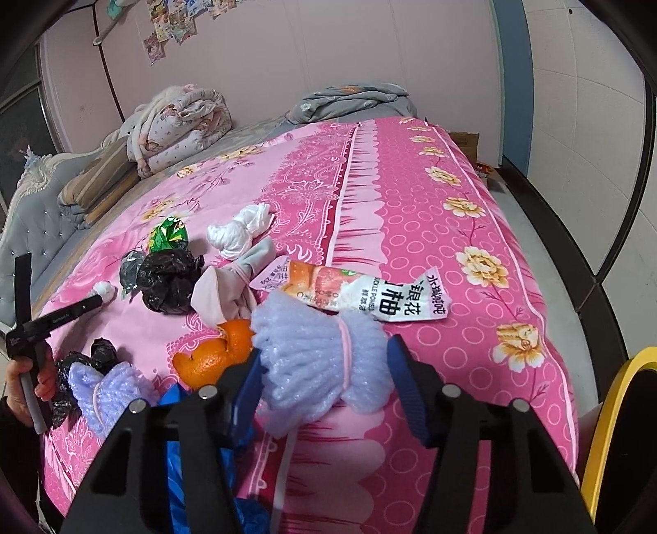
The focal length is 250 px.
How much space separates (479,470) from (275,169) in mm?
482

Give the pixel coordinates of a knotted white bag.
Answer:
(238, 234)

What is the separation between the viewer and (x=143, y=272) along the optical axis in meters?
0.18

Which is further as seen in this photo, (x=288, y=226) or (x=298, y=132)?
(x=298, y=132)

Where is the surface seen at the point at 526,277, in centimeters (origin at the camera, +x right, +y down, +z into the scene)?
(18.7, -0.2, 18.6)

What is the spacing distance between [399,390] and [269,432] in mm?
71

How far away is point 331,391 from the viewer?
0.379ft

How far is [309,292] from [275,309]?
4.4 cm

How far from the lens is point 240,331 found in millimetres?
143

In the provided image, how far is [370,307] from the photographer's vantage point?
15.1cm

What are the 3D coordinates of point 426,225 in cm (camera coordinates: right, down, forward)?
(9.3, -5.2, 22.5)

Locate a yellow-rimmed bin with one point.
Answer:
[616,431]

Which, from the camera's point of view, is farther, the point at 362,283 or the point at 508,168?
the point at 508,168

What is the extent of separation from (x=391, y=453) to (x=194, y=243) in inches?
12.41

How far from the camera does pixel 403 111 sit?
29.61 inches

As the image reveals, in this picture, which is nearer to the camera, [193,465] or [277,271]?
[193,465]

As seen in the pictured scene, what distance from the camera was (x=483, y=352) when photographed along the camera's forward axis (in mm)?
127

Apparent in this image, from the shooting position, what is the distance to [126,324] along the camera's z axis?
22.0cm

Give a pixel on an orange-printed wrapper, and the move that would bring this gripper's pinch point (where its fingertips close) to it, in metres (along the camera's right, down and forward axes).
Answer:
[361, 292], offset (0.019, -0.029, 0.025)

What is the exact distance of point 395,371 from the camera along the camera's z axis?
102 millimetres
